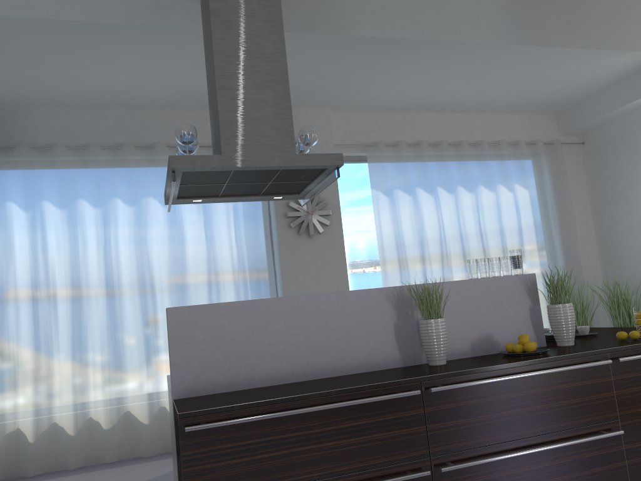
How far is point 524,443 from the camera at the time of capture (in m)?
2.69

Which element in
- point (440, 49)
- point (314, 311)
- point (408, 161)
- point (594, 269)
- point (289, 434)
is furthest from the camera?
point (594, 269)

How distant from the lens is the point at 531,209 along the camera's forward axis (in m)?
7.03

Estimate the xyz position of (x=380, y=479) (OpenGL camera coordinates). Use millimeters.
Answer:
(267, -1057, -2458)

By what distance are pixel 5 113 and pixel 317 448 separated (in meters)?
4.88

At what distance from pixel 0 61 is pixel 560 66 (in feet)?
17.5

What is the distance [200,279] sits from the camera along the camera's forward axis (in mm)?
5710

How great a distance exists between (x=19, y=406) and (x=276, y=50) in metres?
4.09

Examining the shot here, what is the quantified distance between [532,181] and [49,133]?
568 cm

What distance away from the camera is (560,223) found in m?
7.20

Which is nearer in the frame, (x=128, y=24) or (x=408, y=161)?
(x=128, y=24)

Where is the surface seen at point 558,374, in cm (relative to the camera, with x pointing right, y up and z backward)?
(121, -68, -281)

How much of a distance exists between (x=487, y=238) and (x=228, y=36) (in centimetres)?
465

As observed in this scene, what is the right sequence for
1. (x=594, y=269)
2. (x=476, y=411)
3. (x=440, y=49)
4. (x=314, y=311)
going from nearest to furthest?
(x=476, y=411), (x=314, y=311), (x=440, y=49), (x=594, y=269)

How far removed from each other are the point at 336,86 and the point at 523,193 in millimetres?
2918

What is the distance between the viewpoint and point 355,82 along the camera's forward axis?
574 centimetres

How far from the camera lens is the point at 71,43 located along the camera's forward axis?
173 inches

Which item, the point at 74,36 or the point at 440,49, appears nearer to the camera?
the point at 74,36

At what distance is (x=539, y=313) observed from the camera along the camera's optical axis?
3.39m

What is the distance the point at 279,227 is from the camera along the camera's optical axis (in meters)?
5.97

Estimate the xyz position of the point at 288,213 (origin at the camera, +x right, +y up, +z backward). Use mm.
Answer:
(-347, 286, -5971)

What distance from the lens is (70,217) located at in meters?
5.43

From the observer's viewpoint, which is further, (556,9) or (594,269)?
(594,269)
